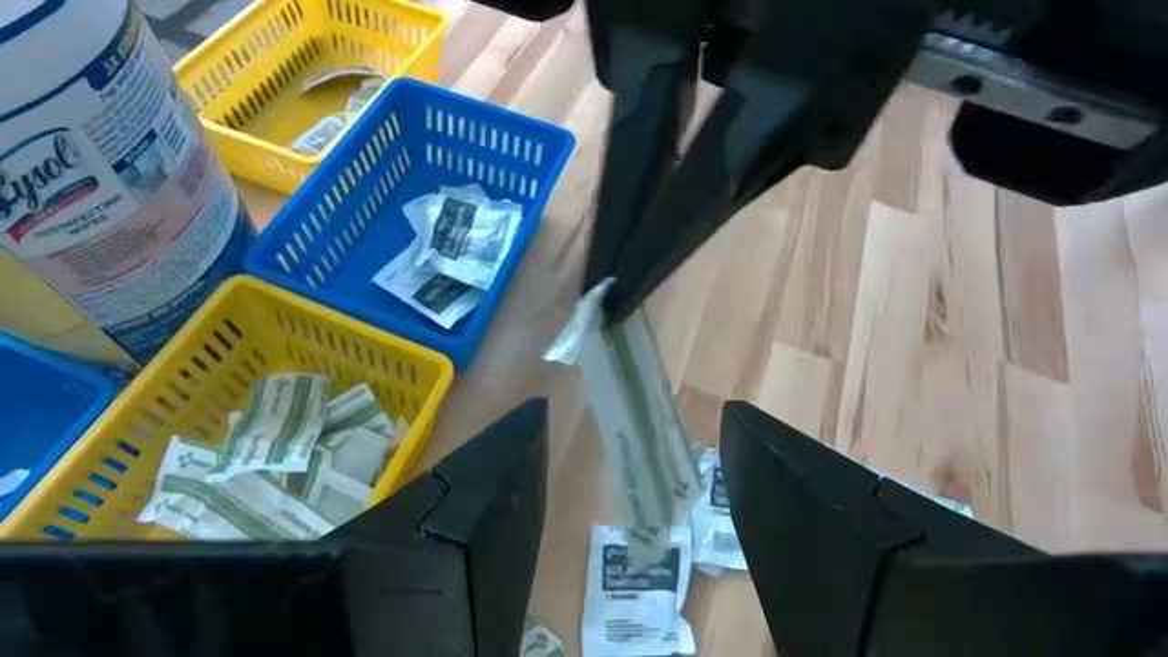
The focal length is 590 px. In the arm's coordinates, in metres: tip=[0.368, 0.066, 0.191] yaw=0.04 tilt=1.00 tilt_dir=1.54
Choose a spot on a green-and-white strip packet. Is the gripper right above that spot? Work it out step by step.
Green-and-white strip packet: at (639, 429)
Spot straight below the gripper: (622, 488)
Gap right in the picture ≈ 0.003 m
Gap up in the picture ≈ 0.011 m
Picture right, in the arm's axes = (cos(yaw), sin(yaw)) = (cos(0.04), sin(0.04)) = (0.999, 0.040)
Picture up, in the arm's axes = (-sin(yaw), cos(yaw)) = (-0.040, 0.999)
Move = gap right × picture right + gap up × picture up = 0.003 × (0.999, 0.040) + 0.011 × (-0.040, 0.999) = (0.003, 0.011) m
Target = tip + move = (0.368, 0.066) + (0.003, 0.011) = (0.371, 0.077) m
Length of the move = √(0.003² + 0.011²) = 0.011 m
Lined up (within 0.02 m)? 0.011 < 0.02, so yes
